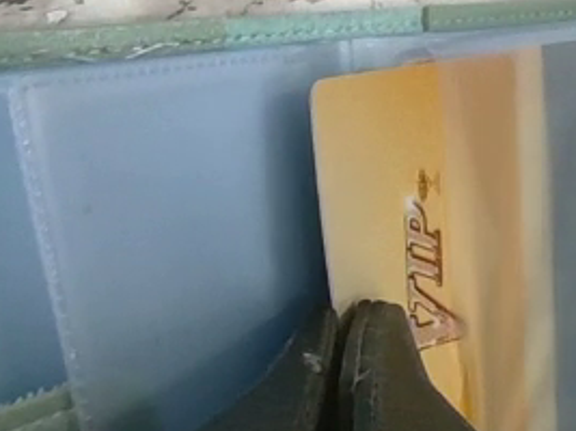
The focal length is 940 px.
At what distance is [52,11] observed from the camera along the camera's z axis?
132 mm

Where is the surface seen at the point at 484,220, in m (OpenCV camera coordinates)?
(0.036, 0.001, 0.169)

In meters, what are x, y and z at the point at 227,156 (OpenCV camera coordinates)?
(-0.009, -0.009, 0.143)

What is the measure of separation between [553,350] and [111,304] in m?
0.096

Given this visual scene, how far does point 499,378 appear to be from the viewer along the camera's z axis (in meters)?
0.177

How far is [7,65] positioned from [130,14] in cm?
2.0

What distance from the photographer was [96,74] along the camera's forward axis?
5.16 inches

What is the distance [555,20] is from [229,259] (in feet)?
0.294

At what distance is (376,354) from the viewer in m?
0.117

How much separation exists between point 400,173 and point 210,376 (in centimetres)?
4.5

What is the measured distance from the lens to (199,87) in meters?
0.140

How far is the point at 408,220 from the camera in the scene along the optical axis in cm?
15.7

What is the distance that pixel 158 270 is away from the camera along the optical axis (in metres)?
0.138

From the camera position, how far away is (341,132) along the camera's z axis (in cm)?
14.6

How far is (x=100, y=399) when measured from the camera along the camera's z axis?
0.134 meters

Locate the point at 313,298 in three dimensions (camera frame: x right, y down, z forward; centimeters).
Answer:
(0.5, 1.4, 15.4)
